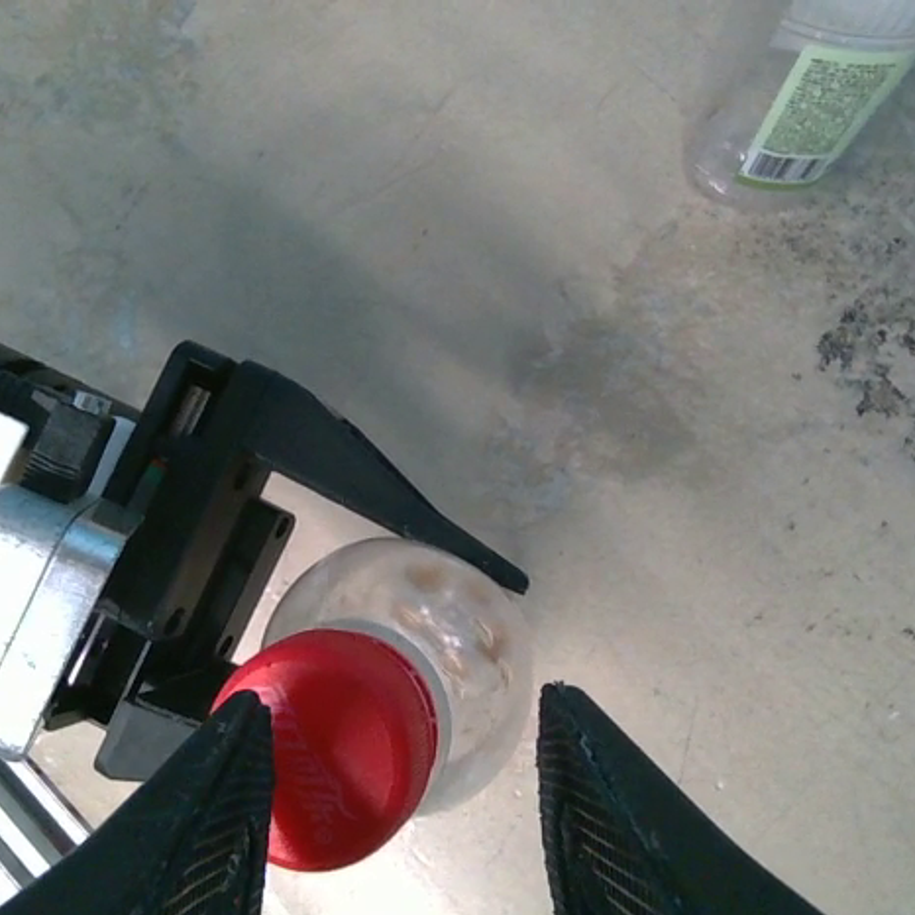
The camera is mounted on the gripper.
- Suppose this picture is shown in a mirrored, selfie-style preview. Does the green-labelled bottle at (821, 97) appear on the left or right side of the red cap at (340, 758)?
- left
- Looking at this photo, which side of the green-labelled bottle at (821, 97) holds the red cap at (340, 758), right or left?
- left
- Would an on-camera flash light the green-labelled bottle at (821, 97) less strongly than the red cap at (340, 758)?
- yes
